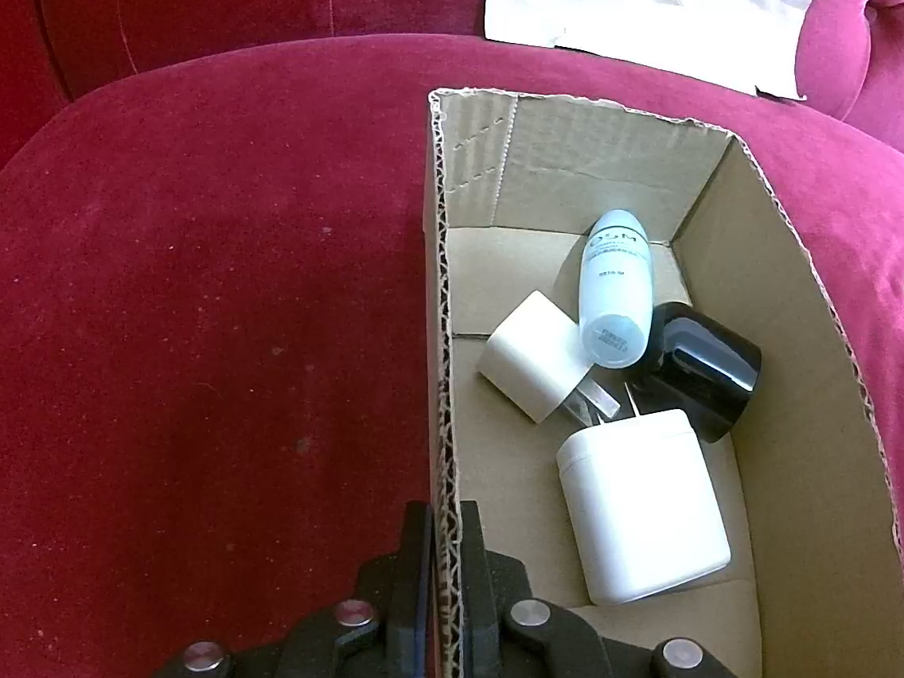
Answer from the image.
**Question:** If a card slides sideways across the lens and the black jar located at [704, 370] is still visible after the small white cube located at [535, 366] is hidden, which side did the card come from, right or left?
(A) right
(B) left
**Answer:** B

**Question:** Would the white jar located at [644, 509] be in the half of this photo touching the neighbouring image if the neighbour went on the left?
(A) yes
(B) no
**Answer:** B

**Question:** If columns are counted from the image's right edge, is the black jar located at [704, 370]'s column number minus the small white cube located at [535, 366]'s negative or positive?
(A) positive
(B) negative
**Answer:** B

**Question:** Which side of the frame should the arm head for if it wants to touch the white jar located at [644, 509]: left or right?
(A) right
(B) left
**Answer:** A

